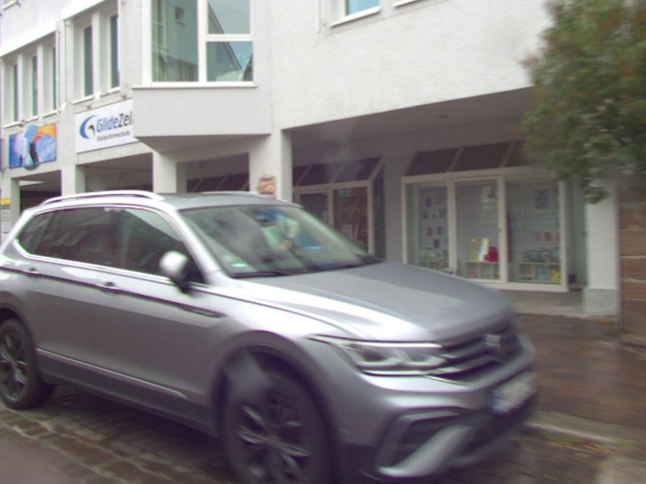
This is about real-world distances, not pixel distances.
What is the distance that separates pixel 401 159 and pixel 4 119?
42.7ft

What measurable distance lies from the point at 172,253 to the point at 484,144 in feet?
29.5

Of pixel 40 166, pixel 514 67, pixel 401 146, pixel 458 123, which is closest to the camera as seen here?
pixel 514 67

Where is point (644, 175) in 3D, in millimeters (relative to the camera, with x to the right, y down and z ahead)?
(3010, -620, 5932)

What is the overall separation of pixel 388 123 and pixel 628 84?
5.59m

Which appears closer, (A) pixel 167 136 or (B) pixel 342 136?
(A) pixel 167 136

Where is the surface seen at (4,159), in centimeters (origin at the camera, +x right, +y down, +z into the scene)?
(-970, -244, 1867)

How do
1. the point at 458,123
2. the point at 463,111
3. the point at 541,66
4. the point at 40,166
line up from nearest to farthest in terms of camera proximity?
1. the point at 541,66
2. the point at 463,111
3. the point at 458,123
4. the point at 40,166

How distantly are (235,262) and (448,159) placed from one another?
890 cm

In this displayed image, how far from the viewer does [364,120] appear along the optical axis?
9991 millimetres

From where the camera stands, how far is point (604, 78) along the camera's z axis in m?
5.92

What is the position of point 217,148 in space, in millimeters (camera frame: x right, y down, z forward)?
(-2041, -1763, 11954)

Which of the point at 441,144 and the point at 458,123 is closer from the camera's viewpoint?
the point at 458,123

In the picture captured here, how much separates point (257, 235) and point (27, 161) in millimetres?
14801

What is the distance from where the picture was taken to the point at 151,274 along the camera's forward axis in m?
4.52

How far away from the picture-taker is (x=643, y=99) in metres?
5.58

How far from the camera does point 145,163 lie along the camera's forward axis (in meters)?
15.1

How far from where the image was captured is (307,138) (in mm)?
11858

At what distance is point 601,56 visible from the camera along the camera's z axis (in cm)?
563

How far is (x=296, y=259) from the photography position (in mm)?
4818

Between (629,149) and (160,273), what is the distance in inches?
198

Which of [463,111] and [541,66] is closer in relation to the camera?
[541,66]

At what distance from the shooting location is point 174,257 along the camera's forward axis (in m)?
3.46
